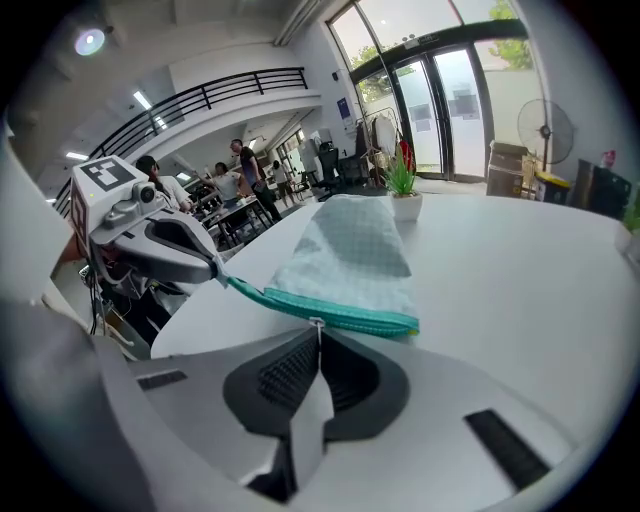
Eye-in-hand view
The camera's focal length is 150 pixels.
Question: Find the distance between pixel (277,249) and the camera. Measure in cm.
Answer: Close to 31.0 centimetres.

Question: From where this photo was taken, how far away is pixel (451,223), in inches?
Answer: Close to 7.8 inches.

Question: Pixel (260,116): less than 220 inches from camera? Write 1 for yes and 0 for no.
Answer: 1

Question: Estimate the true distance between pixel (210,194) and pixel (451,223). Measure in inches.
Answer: My estimate is 154.1 inches.

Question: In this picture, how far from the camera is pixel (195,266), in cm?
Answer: 10.9 centimetres, roughly.

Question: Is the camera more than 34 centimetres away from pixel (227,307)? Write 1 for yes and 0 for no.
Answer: 0

